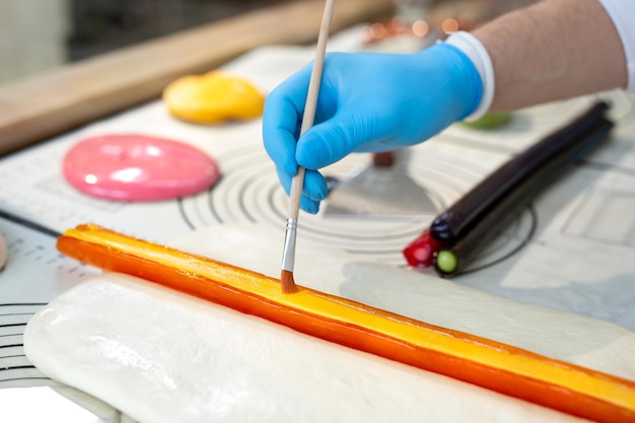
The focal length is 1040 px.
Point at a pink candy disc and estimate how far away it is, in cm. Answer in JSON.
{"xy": [138, 168], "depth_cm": 77.8}
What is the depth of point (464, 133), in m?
0.949
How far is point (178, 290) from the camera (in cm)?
61.6
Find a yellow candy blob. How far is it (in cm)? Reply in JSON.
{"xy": [213, 98], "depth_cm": 91.0}
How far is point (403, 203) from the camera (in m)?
0.785
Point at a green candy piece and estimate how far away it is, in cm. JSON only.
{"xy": [490, 121], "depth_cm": 94.9}
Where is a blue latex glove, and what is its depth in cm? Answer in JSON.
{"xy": [366, 110], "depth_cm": 64.7}
